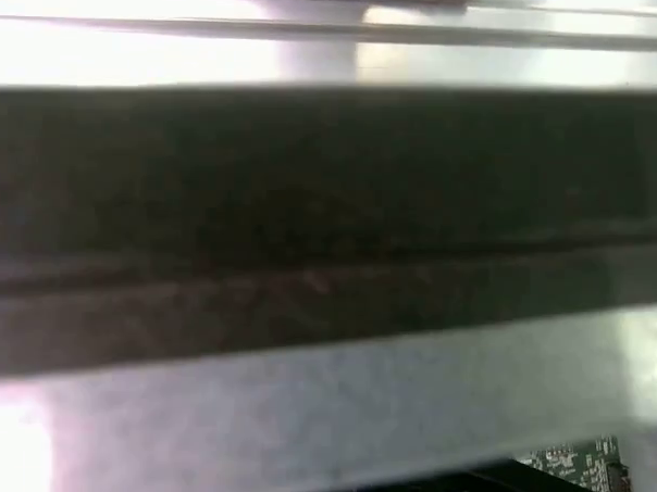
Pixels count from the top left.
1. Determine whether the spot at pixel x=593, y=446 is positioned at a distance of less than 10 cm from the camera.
No
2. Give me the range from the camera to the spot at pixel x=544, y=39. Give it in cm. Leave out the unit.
24.0
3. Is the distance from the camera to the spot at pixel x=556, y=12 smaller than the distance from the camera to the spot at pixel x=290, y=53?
No
